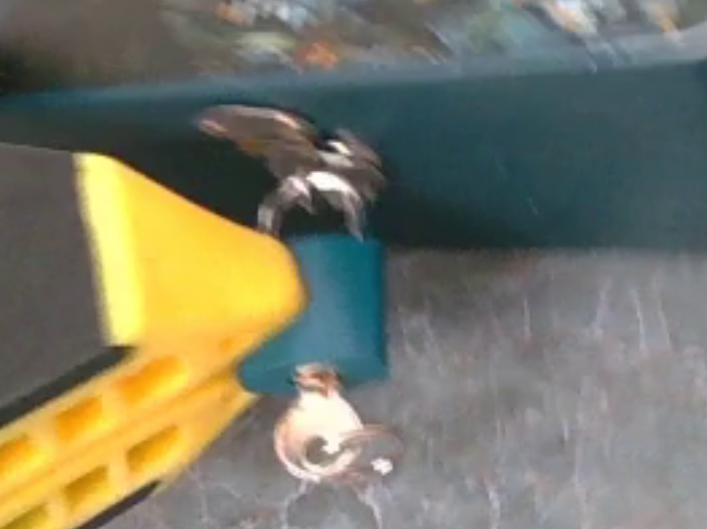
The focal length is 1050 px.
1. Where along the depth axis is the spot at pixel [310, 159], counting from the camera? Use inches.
6.9 inches.
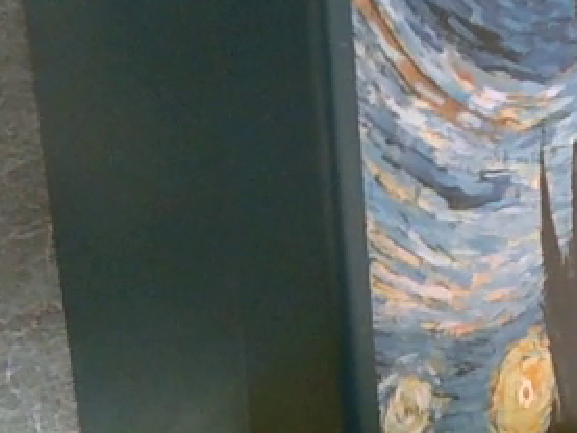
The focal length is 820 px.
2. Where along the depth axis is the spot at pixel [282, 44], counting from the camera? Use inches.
2.5 inches.
